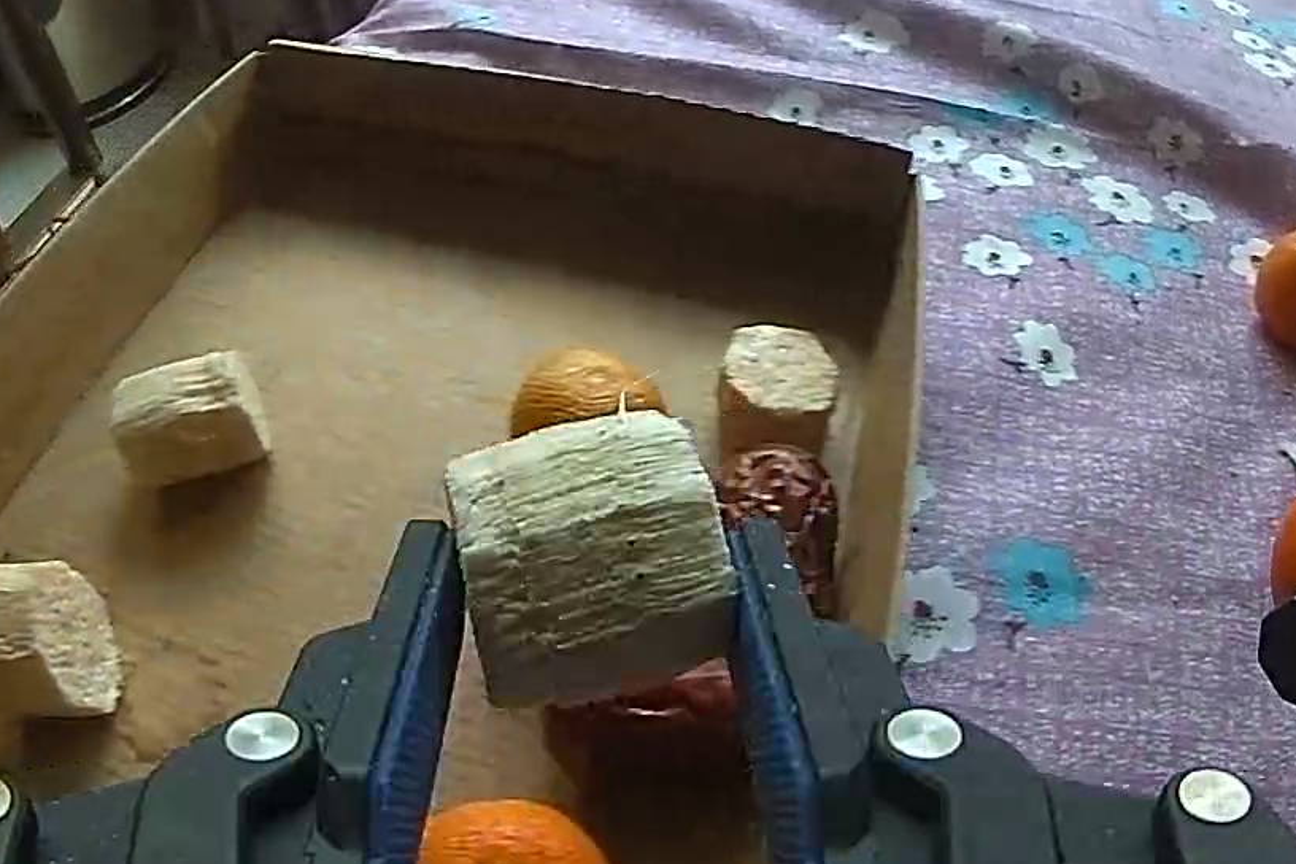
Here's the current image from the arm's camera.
Which side edge, right or left, could the cardboard tray located at (361, 221) reach with the shorter sideways trip?
left
Compared with panning right, does panning the camera left carry more or less chance of the cardboard tray located at (361, 221) blocking the middle of the view?
more
